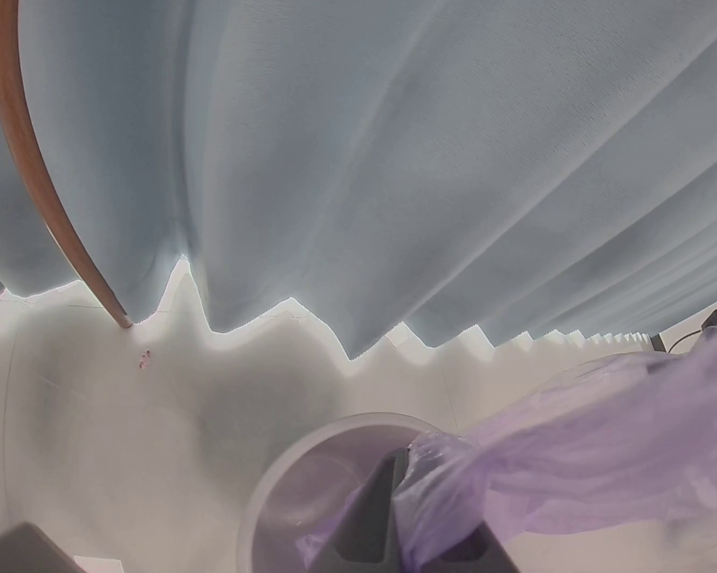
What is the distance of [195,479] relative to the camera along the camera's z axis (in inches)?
12.10

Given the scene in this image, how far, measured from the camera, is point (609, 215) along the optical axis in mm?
242

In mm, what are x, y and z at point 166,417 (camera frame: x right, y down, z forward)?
(-275, 174, 333)

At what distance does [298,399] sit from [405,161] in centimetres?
37.2

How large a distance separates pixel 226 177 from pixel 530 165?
0.712 ft

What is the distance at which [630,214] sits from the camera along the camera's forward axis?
225mm

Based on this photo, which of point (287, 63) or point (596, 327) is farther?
point (596, 327)

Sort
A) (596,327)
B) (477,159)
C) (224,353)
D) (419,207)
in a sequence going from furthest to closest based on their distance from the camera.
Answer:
(596,327), (224,353), (419,207), (477,159)

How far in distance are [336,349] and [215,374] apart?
207mm

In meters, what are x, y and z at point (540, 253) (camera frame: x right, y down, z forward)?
(0.238, -0.048, 0.322)

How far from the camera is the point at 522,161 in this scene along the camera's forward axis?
18.1 cm

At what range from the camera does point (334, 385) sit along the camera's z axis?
0.463 metres

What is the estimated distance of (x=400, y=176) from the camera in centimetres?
24.6

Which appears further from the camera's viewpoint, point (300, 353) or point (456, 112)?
point (300, 353)

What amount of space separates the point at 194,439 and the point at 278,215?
0.324 meters

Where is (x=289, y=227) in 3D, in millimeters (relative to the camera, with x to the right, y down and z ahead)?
(-72, -61, 288)

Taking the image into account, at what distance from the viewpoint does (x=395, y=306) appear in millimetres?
348

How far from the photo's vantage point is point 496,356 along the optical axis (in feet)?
2.005

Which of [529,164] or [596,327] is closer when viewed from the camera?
[529,164]

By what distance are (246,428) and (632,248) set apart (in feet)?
2.254

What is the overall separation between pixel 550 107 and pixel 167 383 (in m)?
0.527

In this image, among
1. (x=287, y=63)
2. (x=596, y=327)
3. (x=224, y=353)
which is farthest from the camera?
(x=596, y=327)

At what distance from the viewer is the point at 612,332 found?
2.921ft
